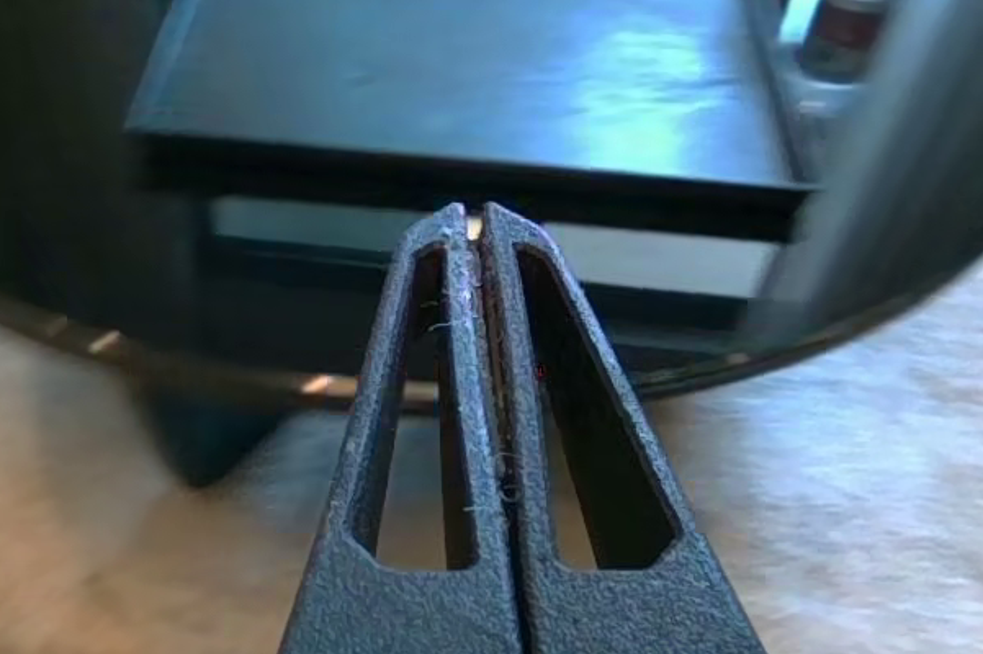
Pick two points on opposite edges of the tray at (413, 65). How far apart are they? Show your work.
Real size ≈ 36.1 cm
Edges: (155, 44), (780, 95)
Size in pixels = √((780 - 155)² + (95 - 44)²) = 627 px
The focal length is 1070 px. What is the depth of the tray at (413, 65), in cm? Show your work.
Depth = focal length × real size / size in pixels = 1070 × 36.1 / 627 = 61.6 cm
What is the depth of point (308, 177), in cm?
55.7
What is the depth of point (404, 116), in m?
0.588
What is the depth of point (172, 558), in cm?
89.4
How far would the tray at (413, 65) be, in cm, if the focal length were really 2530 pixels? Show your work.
Depth = focal length × real size / size in pixels = 2530 × 36.1 / 627 = 145.7 cm
